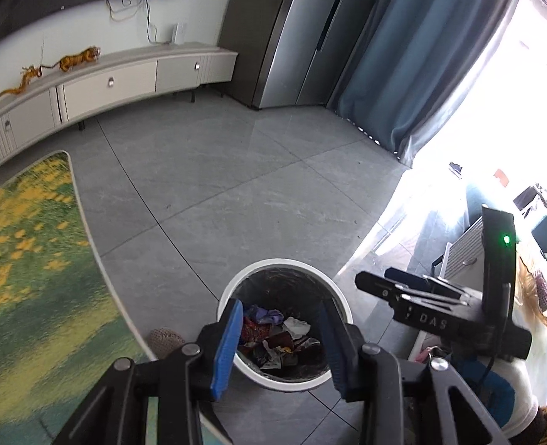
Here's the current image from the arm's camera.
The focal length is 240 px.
The surface at (183, 75) and the surface at (374, 352) are 162 cm apart.
The estimated depth of the surface at (233, 137) from the camera is 123 cm.
The Euclidean distance from the surface at (276, 143) to the surface at (233, 137) measures 25 cm.
Looking through the camera, the surface at (183, 75) is about 120 cm away.
The photo places the surface at (276, 143) at a depth of 129 cm.
